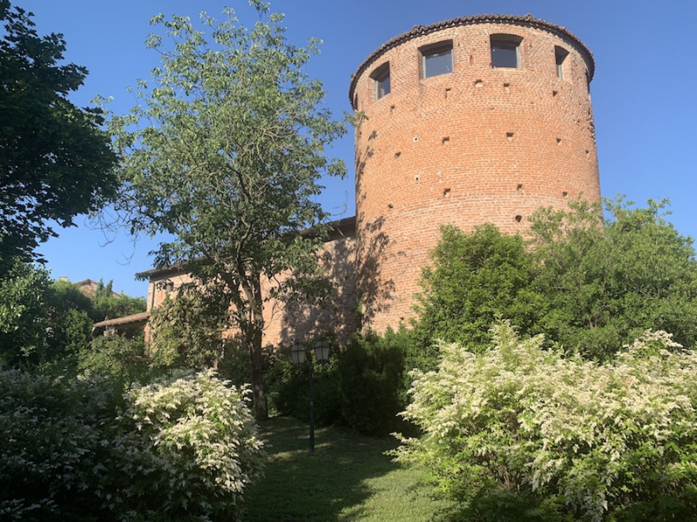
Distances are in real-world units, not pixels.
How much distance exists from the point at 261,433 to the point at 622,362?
9.44 metres

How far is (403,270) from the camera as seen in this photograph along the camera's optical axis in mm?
15141

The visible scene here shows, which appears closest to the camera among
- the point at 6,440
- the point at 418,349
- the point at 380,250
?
the point at 6,440

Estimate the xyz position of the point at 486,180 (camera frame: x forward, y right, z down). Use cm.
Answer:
(1473, 409, -239)

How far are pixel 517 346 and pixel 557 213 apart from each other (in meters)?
6.93

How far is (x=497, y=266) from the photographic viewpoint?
41.6 ft

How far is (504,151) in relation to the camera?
14969mm

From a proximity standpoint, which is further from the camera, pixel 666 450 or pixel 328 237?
pixel 328 237

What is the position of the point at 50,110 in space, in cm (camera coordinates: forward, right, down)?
(1030, -617, -313)

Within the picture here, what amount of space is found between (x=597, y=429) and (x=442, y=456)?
195cm

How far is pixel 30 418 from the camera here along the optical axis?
5152 millimetres

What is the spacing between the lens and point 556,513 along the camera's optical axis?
5.10 m

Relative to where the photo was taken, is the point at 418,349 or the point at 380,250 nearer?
the point at 418,349

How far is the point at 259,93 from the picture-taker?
1344cm

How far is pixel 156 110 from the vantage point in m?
13.5

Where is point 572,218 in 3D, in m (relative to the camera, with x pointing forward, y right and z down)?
(13.40, 6.05, -1.14)

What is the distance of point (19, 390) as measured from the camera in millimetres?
5543

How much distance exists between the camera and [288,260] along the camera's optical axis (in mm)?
13445

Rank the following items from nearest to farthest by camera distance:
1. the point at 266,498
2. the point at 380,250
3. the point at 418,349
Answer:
the point at 266,498 < the point at 418,349 < the point at 380,250

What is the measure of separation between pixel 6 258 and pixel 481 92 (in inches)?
530

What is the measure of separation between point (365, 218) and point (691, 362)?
1124 centimetres

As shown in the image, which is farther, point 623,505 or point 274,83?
point 274,83

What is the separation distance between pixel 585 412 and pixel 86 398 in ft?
19.2
